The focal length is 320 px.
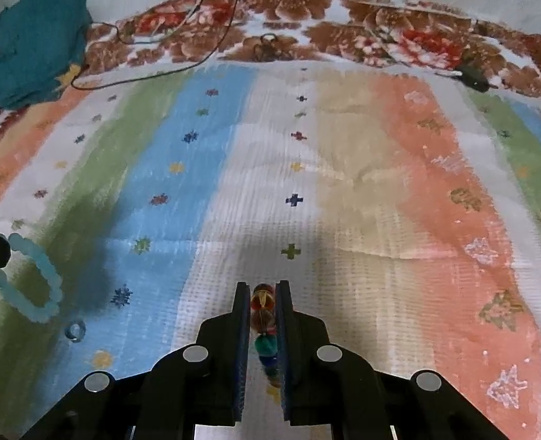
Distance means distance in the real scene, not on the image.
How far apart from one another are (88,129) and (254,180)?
0.997 ft

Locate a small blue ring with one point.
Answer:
[74, 331]

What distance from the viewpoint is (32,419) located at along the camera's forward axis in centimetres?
16.5

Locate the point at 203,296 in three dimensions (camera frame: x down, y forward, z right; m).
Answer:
(0.061, 0.245, -0.053)

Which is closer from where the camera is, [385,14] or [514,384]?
[514,384]

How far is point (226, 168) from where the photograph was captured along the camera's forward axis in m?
0.347

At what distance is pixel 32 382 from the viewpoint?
18.7 cm

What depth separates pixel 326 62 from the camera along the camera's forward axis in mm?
538

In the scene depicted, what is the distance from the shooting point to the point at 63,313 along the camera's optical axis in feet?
0.775

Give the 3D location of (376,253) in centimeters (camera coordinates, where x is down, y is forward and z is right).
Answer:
(2.9, 26.3, 9.1)

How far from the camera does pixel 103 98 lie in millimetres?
496

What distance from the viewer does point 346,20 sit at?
2.021 feet

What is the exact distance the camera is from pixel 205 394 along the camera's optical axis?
68 millimetres

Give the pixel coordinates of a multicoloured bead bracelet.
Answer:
(266, 335)

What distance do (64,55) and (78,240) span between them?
2.021 ft

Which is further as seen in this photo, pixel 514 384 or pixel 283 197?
pixel 283 197

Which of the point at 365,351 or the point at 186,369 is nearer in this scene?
the point at 186,369

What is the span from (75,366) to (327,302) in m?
0.213

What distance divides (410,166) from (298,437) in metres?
0.298
